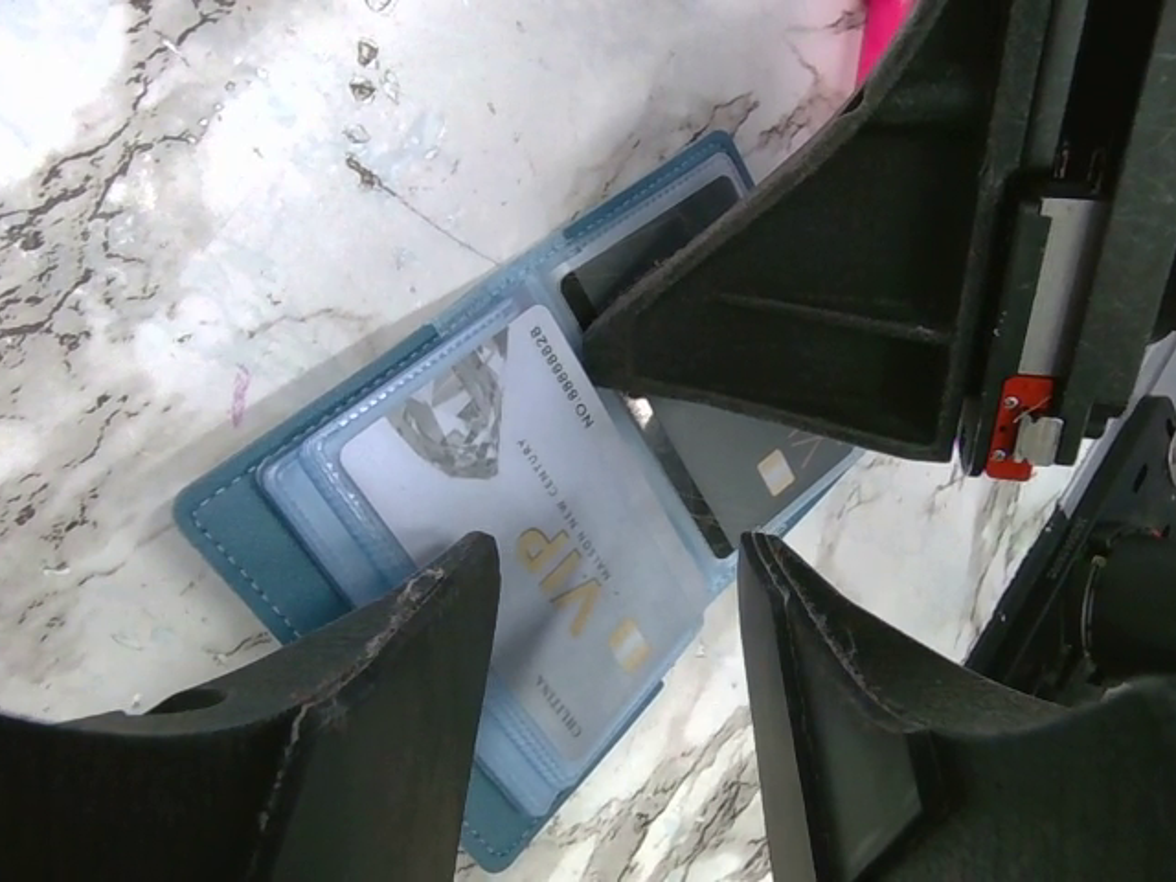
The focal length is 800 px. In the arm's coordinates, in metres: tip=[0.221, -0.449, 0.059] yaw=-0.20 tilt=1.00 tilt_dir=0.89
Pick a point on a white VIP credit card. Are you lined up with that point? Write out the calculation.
White VIP credit card: at (498, 454)
Where the gripper would land, going straight down: (545, 534)
Offset right in the image: about -0.010 m
Offset up in the image: about 0.017 m
Image right, in the arm's axes = (cos(yaw), sin(yaw)) = (cos(-0.20), sin(-0.20)) = (0.980, -0.199)
Image up, in the arm's axes = (-sin(yaw), cos(yaw)) = (0.199, 0.980)
Move = offset right * image right + offset up * image up = -0.010 * (0.980, -0.199) + 0.017 * (0.199, 0.980) = (-0.006, 0.019) m
New position = tip + move = (0.221, -0.449) + (-0.006, 0.019) = (0.215, -0.430) m
Distance to move = sqrt((-0.006)^2 + 0.019^2) = 0.01992 m
Lined up (within 0.02 m)? 0.01992 < 0.02, so yes
